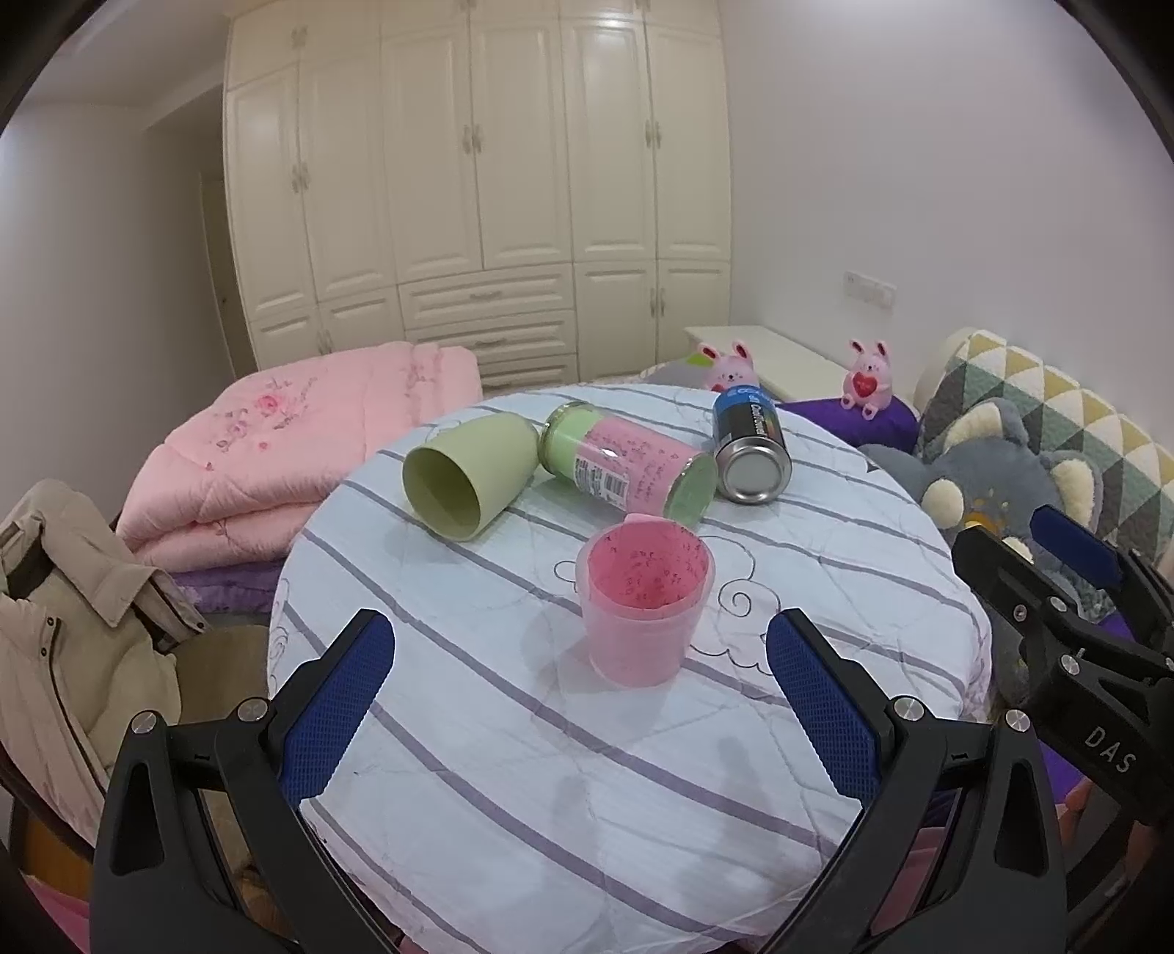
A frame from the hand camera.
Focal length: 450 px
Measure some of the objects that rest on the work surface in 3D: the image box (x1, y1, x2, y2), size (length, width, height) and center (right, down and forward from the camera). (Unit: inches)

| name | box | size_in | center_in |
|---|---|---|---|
| pink plastic cup | [576, 514, 715, 688] | [2.5, 2.3, 2.5] | [1.1, 2.7, 8.8] |

